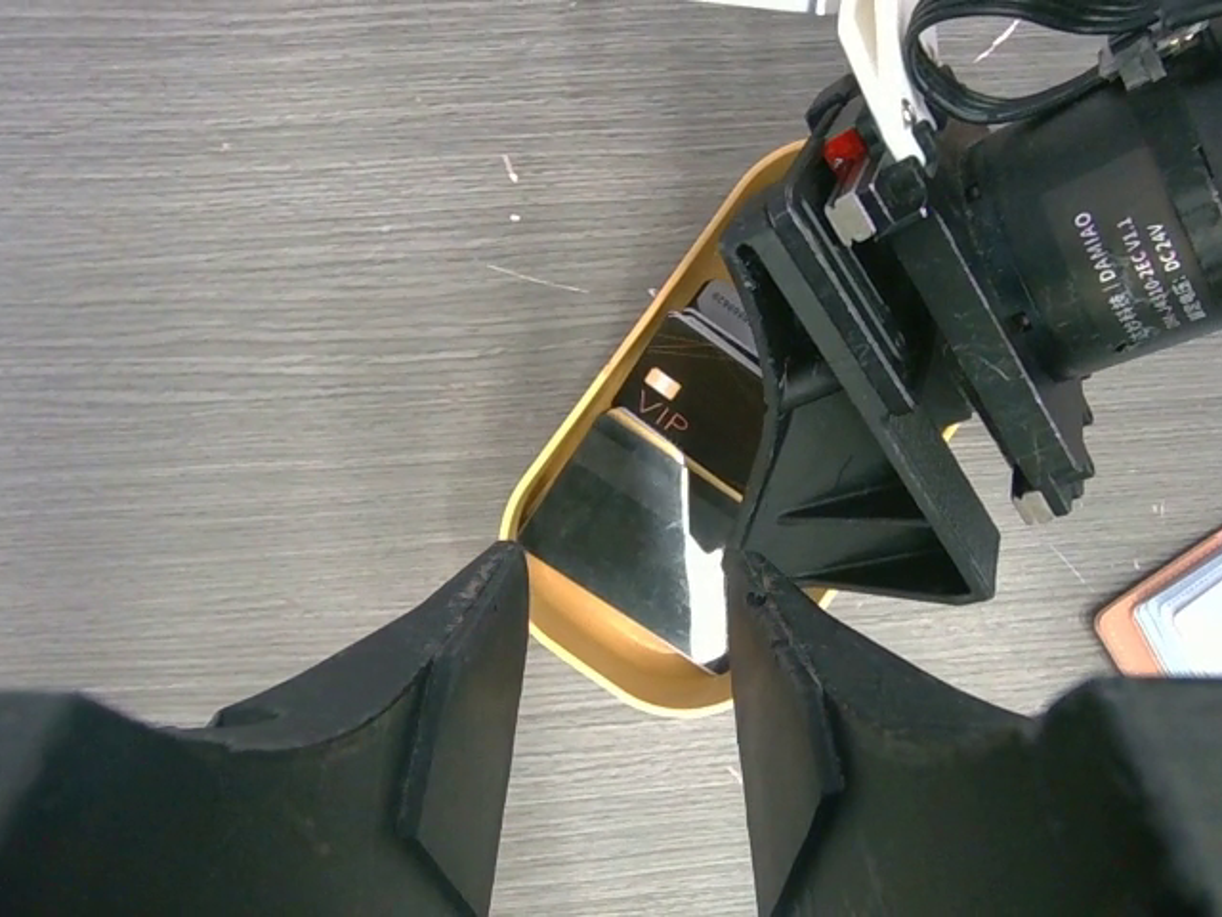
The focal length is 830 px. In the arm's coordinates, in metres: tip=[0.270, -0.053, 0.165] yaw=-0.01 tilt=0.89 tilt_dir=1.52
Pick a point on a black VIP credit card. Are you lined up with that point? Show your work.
Black VIP credit card: pixel (690, 392)
Going straight down, the gripper lands at: (607, 523)
Error right in the image ≈ 0.029 m
Error up in the image ≈ 0.045 m
Image right, in the arm's axes = (cos(yaw), sin(yaw)) = (cos(-0.01), sin(-0.01)) = (1.000, -0.010)
Image up, in the arm's axes = (-sin(yaw), cos(yaw)) = (0.010, 1.000)
Move = error right · image right + error up · image up = 0.029 · (1.000, -0.010) + 0.045 · (0.010, 1.000) = (0.029, 0.045) m
New position = tip + move = (0.270, -0.053) + (0.029, 0.045) = (0.299, -0.008) m
Length of the move = √(0.029² + 0.045²) = 0.054 m
Lined up (within 0.02 m)? 0.054 ≥ 0.02, so no
